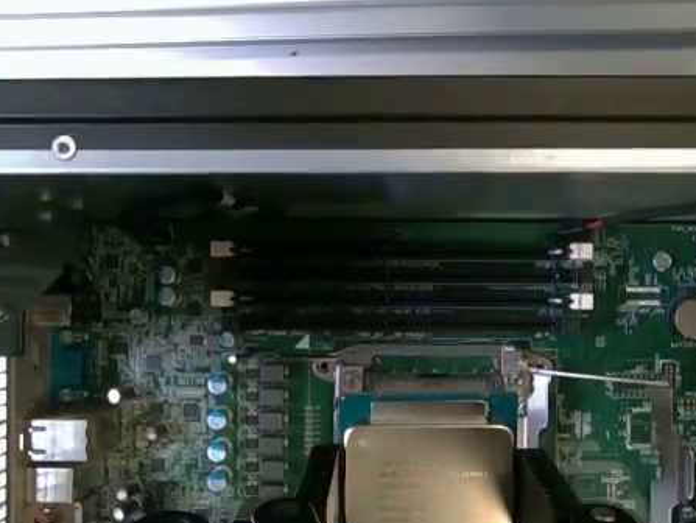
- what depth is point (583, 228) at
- Looks like 251 mm.
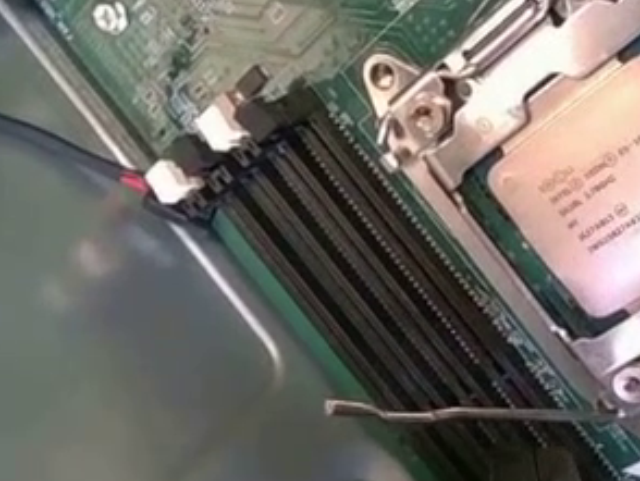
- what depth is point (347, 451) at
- Looks like 212 mm.
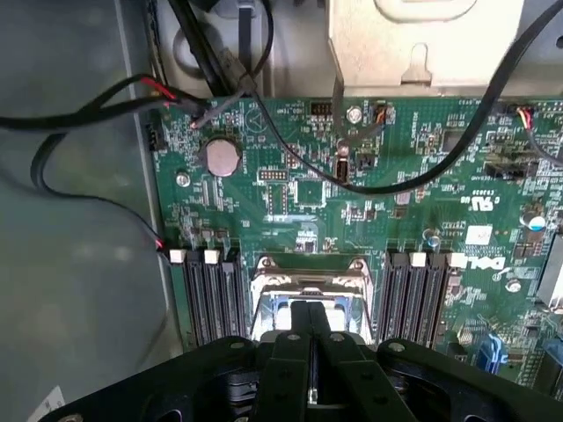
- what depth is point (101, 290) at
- Looks like 155 mm.
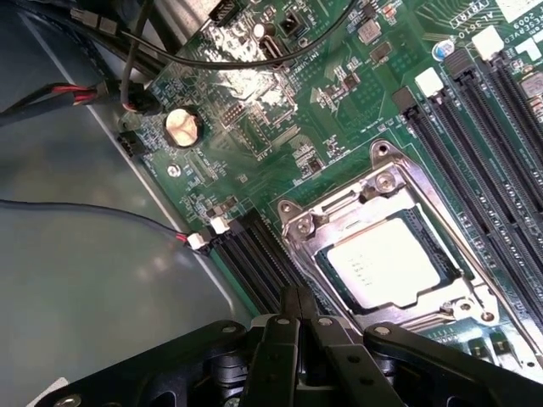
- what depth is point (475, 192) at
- Looks like 140 mm.
